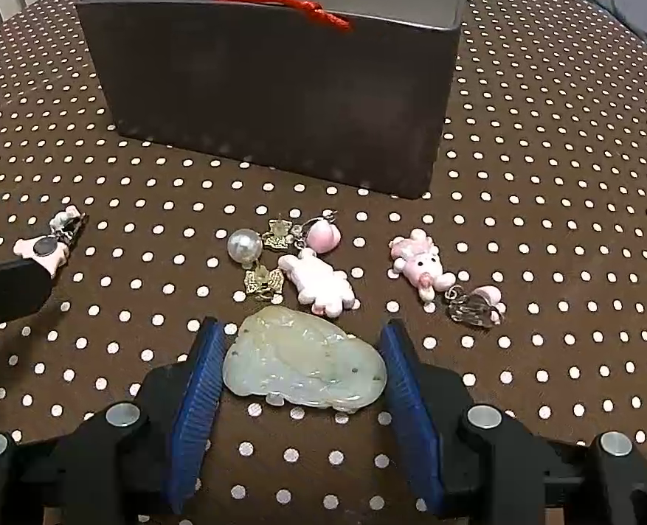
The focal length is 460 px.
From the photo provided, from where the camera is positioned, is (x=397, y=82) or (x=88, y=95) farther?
(x=88, y=95)

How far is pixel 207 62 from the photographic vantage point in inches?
5.46

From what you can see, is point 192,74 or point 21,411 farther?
point 192,74

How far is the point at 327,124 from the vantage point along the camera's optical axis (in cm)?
14.6

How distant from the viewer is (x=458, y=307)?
0.439 ft

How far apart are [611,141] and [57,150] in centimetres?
26.6

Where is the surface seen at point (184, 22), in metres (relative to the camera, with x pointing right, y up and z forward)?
(-0.045, 0.077, 0.128)

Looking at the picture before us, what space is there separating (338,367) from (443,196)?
0.266 ft

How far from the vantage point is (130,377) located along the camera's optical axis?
4.78 inches

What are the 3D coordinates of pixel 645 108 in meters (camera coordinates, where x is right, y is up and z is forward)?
(0.192, 0.085, 0.208)

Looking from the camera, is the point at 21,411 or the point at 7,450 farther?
the point at 21,411

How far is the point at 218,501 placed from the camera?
103 mm

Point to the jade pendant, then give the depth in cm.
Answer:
(305,364), 11.4 cm

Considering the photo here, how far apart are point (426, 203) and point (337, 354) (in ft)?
0.235

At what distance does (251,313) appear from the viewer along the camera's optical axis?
0.134 meters

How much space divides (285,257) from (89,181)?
0.094 metres

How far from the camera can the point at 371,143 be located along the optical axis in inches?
5.82

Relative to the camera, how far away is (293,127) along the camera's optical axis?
0.152 meters
